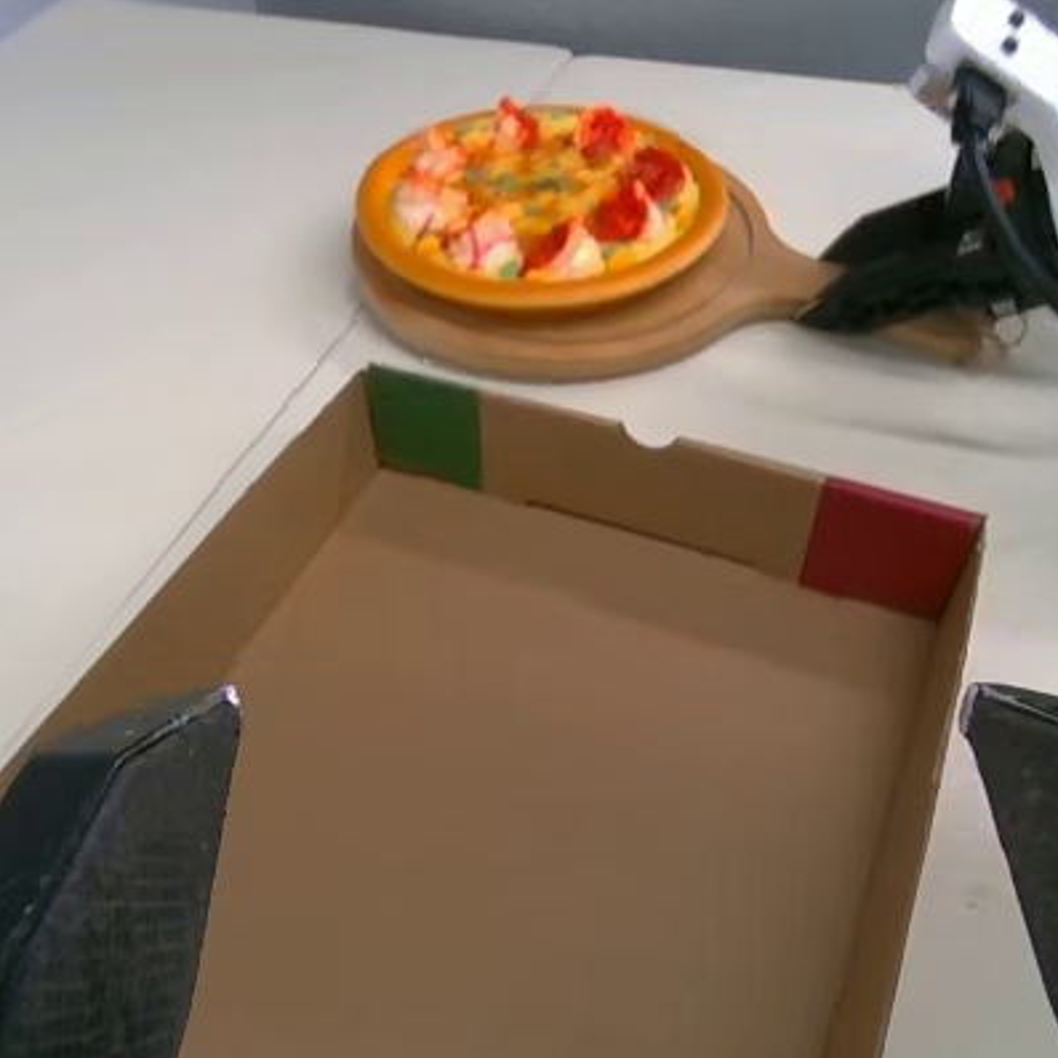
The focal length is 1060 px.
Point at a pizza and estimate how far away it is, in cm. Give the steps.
Pixel: (513, 193)
Edges: (395, 181), (700, 206)
Span in pixels = √((700 − 395)² + (206 − 181)²) = 306 px
True span ≈ 13.4 cm
Depth = focal length × true span / span in pixels = 1060 × 13.4 / 306 = 46.4 cm
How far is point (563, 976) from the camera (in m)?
0.263
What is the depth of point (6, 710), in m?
0.334
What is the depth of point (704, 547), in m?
0.357
